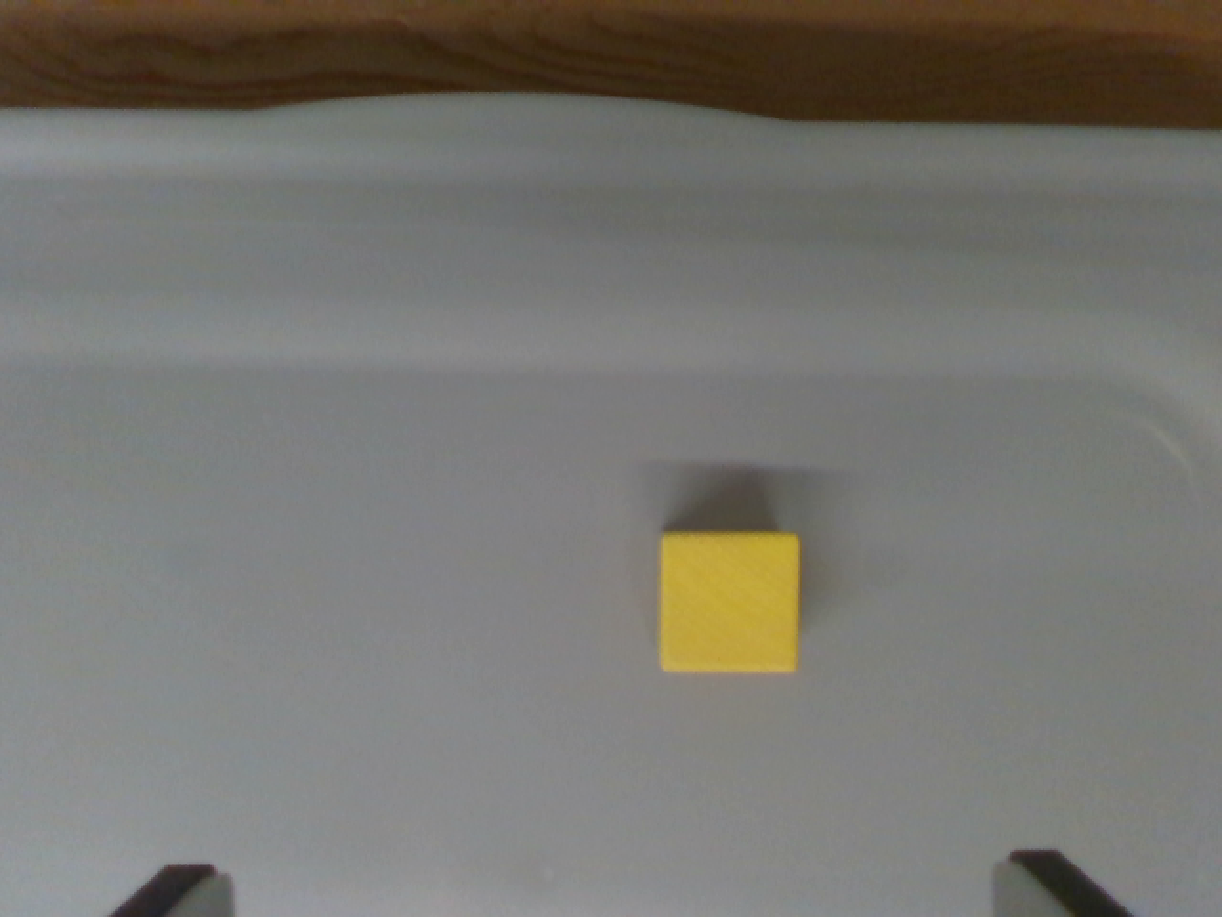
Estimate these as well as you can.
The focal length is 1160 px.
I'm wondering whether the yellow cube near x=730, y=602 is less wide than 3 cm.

Nope

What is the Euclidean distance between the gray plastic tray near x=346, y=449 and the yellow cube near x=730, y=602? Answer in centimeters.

About 14.7 cm apart.

